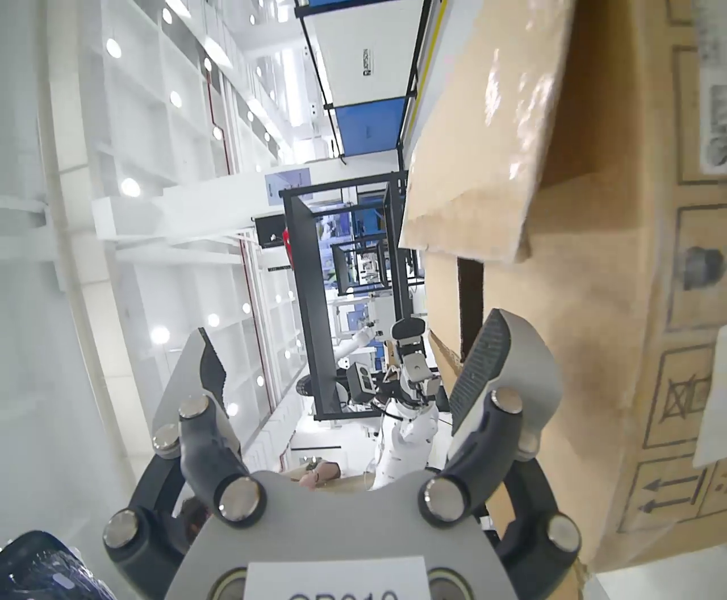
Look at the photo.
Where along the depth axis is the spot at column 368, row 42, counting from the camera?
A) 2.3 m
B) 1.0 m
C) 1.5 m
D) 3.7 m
A
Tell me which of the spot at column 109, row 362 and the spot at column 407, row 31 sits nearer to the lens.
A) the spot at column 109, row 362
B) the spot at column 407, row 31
B
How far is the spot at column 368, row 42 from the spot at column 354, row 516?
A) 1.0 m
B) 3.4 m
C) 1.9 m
B
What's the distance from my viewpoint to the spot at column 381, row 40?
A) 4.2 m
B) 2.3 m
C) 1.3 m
B
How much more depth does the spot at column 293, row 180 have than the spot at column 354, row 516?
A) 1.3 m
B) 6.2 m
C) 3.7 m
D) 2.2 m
C
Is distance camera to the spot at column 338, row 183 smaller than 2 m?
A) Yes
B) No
A
